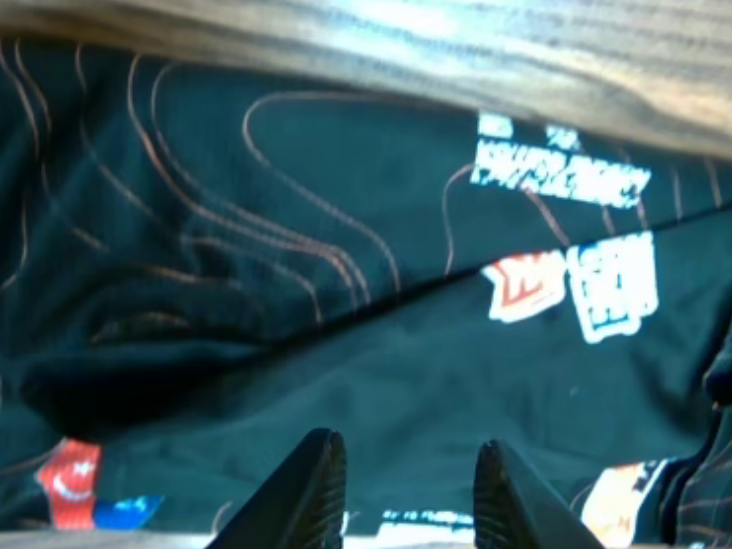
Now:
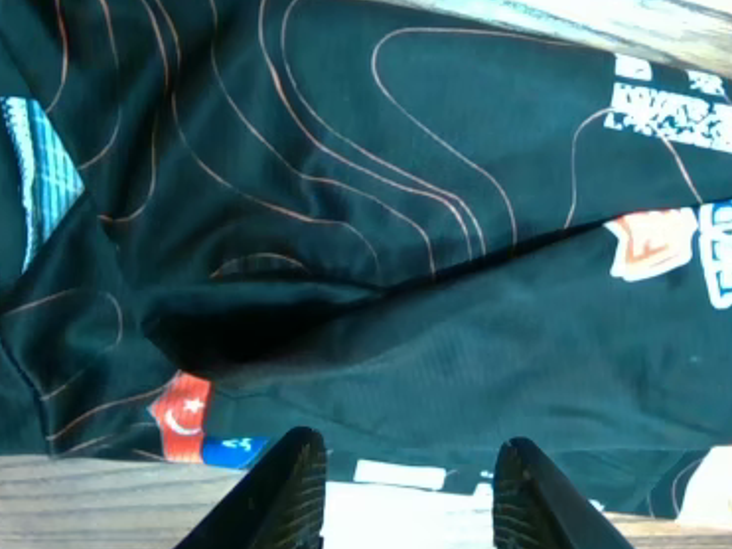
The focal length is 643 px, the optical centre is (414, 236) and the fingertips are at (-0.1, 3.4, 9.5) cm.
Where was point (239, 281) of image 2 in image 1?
[121, 343]
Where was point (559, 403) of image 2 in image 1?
[451, 441]
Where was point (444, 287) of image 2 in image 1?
[332, 337]
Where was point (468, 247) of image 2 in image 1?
[353, 298]
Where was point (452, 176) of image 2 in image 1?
[332, 231]
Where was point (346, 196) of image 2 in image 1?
[227, 255]
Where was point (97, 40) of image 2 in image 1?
out of view
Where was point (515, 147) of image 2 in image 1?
[390, 202]
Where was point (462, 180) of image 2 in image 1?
[342, 235]
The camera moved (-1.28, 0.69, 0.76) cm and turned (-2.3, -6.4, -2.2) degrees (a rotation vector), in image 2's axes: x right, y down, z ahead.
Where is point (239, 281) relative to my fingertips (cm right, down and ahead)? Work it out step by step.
In image 1: (121, 343)
Lens distortion: small
With the camera's turn undone = (121, 343) rotated by (2.3, 6.4, 2.2) degrees = (202, 303)
Parallax in x = 202 - 239 = -37 px
Pixels from centre = 202 - 414 = -212 px
Depth = (focal length * move right - pixels from centre * move ahead) / parallax = (643 * (-1.28) - (-212) * 0.76) / (-37) = (-823.04 - (-161.12)) / (-37) = -661.92 / (-37) = 17.9 cm
Right of the camera = (x - centre x) * depth / focal length = (239 - 414) * 17.9 / 643 = -4.9 cm
Down from the camera = (y - centre y) * depth / focal length = (281 - 236) * 17.9 / 643 = 1.3 cm
From the fingertips = (right, down, depth) - fingertips = (-4.9, 1.3, 17.9) - (-0.1, 3.4, 9.5) = (-4.8, -2.1, 8.4) cm
Would closing now pinch that exact spot? no
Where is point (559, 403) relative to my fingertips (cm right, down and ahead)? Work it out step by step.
In image 1: (451, 441)
Lens distortion: small
With the camera's turn undone = (451, 441) rotated by (2.3, 6.4, 2.2) degrees = (515, 418)
Parallax in x = 515 - 559 = -44 px
Pixels from centre = 515 - 414 = 101 px
Depth = (focal length * move right - pixels from centre * move ahead) / parallax = (643 * (-1.28) - 101 * 0.76) / (-44) = (-823.04 - 76.76) / (-44) = -899.8 / (-44) = 20.4 cm
Right of the camera = (x - centre x) * depth / focal length = (559 - 414) * 20.4 / 643 = 4.6 cm
Down from the camera = (y - centre y) * depth / focal length = (403 - 236) * 20.4 / 643 = 5.3 cm
From the fingertips = (right, down, depth) - fingertips = (4.6, 5.3, 20.4) - (-0.1, 3.4, 9.5) = (4.7, 1.9, 10.9) cm
Would closing now pinch that exact spot? no
